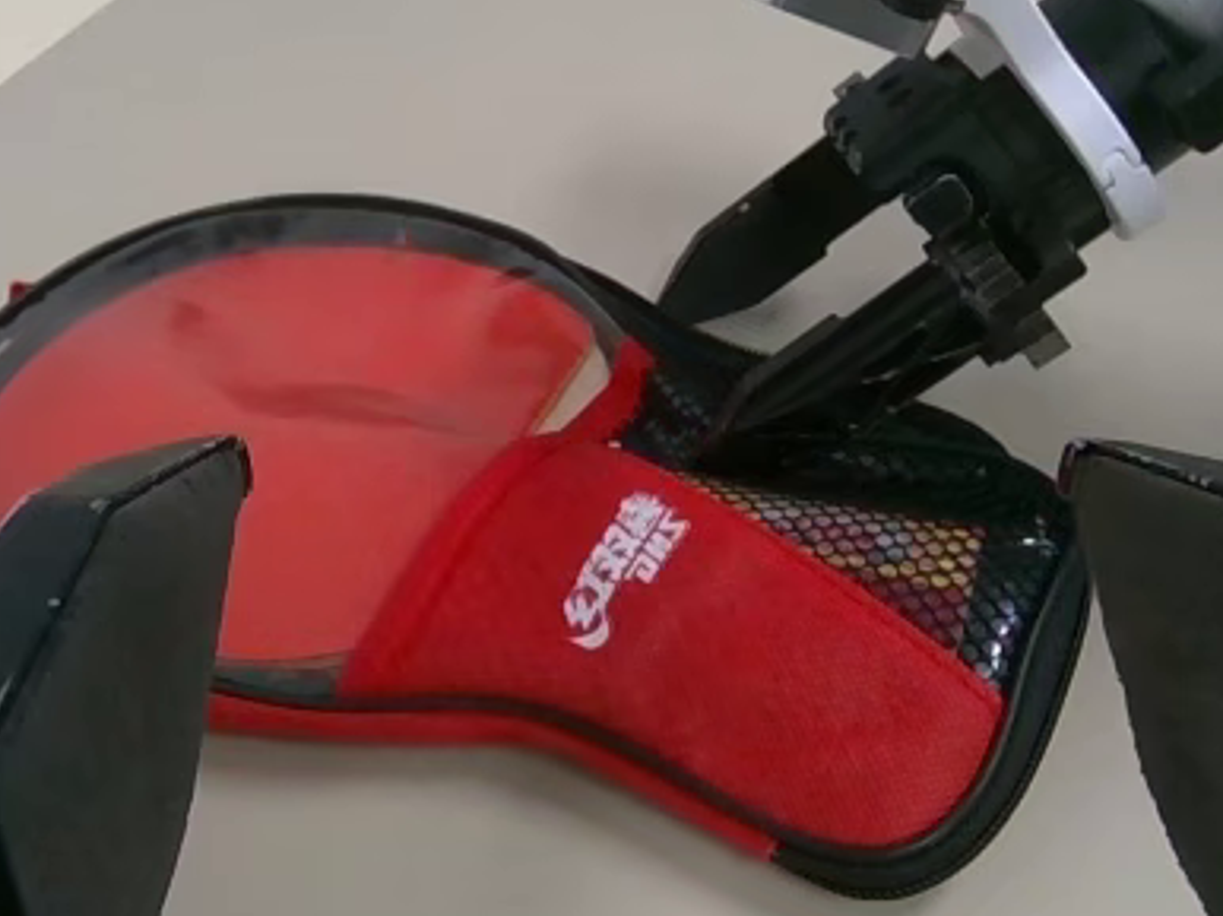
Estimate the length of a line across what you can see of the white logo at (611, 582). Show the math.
Real size ~ 3.5 cm
Opposite edges: (573, 642), (662, 503)
Apparent size = sqrt((662 - 573)**2 + (642 - 503)**2) = 165 px
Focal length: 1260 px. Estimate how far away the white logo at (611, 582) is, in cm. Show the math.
Depth = focal length * real size / apparent size = 1260 * 3.5 / 165 = 26.7 cm
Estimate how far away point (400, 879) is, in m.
0.24
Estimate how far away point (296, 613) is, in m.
0.28
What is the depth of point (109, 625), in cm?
7.3
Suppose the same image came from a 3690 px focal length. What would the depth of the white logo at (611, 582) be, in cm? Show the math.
Depth = focal length * real size / apparent size = 3690 * 3.5 / 165 = 78.3 cm
